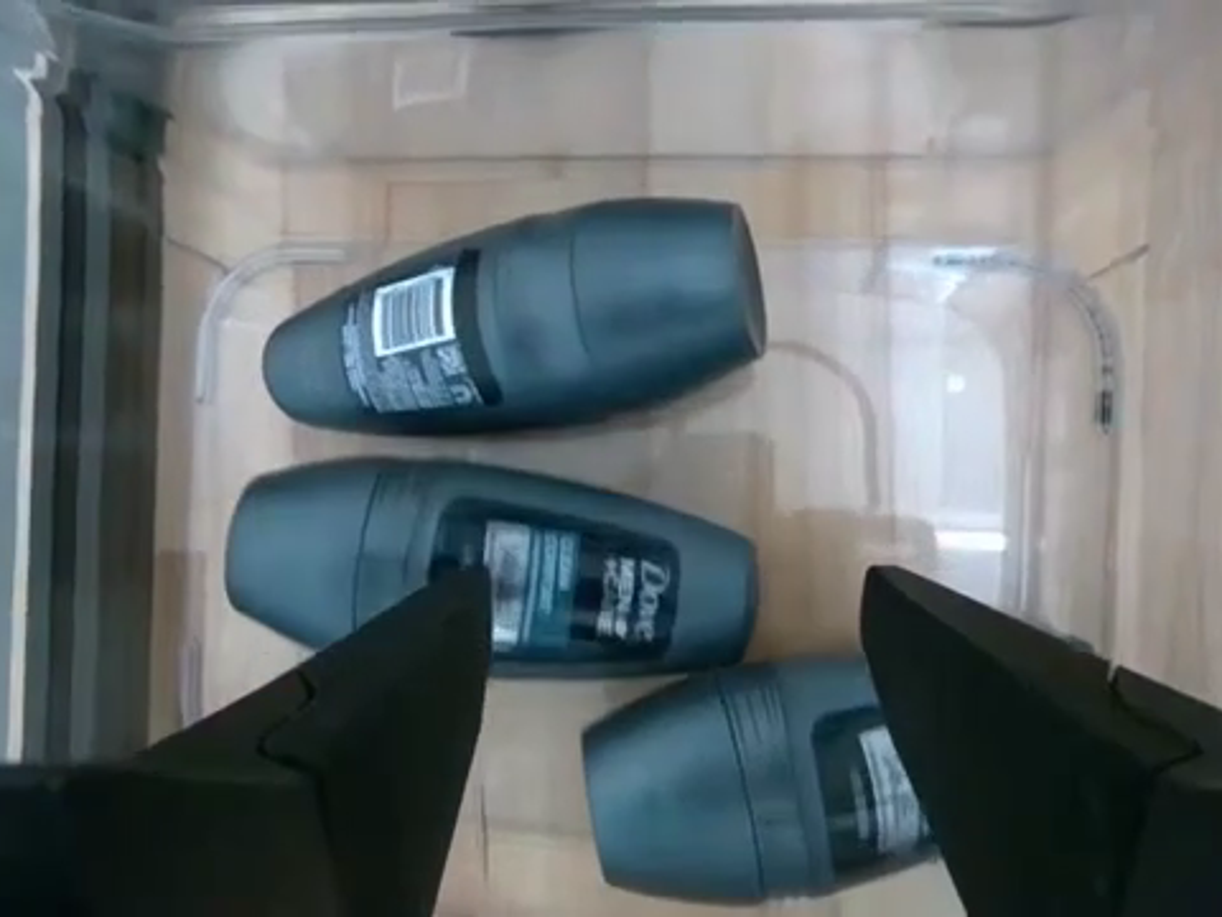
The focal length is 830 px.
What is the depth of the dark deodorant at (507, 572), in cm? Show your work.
Physical size ≈ 11.2 cm
Edges: (229, 530), (755, 610)
Size in the image = sqrt((755 - 229)^2 + (610 - 530)^2) = 532 px
Depth = focal length * physical size / size in the image = 830 * 11.2 / 532 = 17.5 cm
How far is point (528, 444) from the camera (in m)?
0.204
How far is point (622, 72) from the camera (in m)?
0.204
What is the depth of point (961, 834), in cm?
8.3
